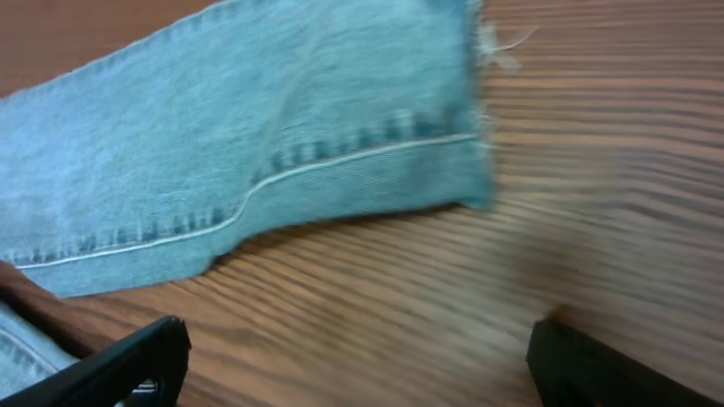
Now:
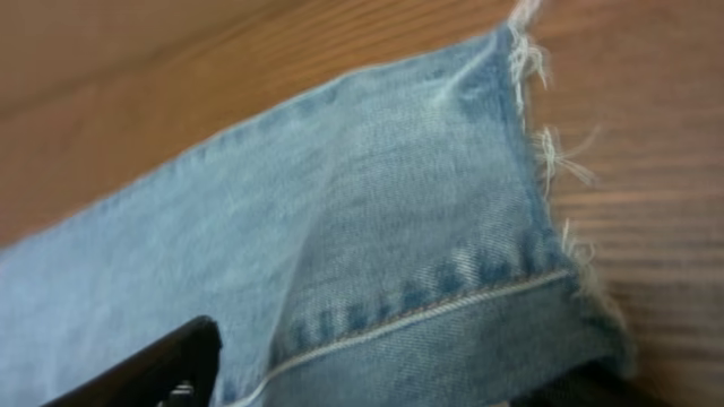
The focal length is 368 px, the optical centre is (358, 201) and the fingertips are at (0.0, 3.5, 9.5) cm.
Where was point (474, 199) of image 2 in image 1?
[421, 74]
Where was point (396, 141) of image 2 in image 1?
[370, 21]
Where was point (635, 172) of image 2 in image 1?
[546, 64]
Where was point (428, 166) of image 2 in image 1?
[390, 45]
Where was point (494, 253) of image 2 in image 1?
[428, 115]
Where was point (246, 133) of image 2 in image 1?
[240, 6]
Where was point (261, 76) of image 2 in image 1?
out of view
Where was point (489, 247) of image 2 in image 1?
[425, 110]
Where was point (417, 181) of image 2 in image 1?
[380, 55]
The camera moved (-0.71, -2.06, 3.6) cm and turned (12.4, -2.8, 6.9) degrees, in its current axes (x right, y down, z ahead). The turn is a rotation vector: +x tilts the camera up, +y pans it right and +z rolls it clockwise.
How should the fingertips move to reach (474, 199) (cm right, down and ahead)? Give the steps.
Match in image 1: (421, 74)
Lens distortion: small
Without the rotation = (421, 74) rotated by (-12.4, 2.8, -6.9) degrees = (426, 150)
Parallax in y = 150 − 199 = -49 px
Pixels from centre = 150 − 201 = -51 px
Depth = (focal length × move down − pixels from centre × move ahead) ÷ parallax = (368 × (-2.06) − (-51) × 3.6) ÷ (-49) = (-758.08 − (-183.6)) ÷ (-49) = -574.48 ÷ (-49) = 11.7 cm
Right of the camera = (x − centre x) × depth ÷ focal length = (474 − 358) × 11.7 ÷ 368 = 3.7 cm
Down from the camera = (y − centre y) × depth ÷ focal length = (199 − 201) × 11.7 ÷ 368 = -0.1 cm
From the fingertips = (right, down, depth) − fingertips = (3.7, -0.1, 11.7) − (0.0, 3.5, 9.5) = (3.7, -3.6, 2.2) cm
Is that point where the fingertips would close? no
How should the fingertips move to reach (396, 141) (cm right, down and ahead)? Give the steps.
Match in image 1: (370, 21)
Lens distortion: small
Without the rotation = (370, 21) rotated by (-12.4, 2.8, -6.9) degrees = (371, 110)
Parallax in y = 110 − 141 = -31 px
Pixels from centre = 110 − 201 = -91 px
Depth = (focal length × move down − pixels from centre × move ahead) ÷ parallax = (368 × (-2.06) − (-91) × 3.6) ÷ (-31) = (-758.08 − (-327.6)) ÷ (-31) = -430.48 ÷ (-31) = 13.9 cm
Right of the camera = (x − centre x) × depth ÷ focal length = (396 − 358) × 13.9 ÷ 368 = 1.4 cm
Down from the camera = (y − centre y) × depth ÷ focal length = (141 − 201) × 13.9 ÷ 368 = -2.3 cm
From the fingertips = (right, down, depth) − fingertips = (1.4, -2.3, 13.9) − (0.0, 3.5, 9.5) = (1.4, -5.8, 4.4) cm
Is that point where the fingertips would close? no
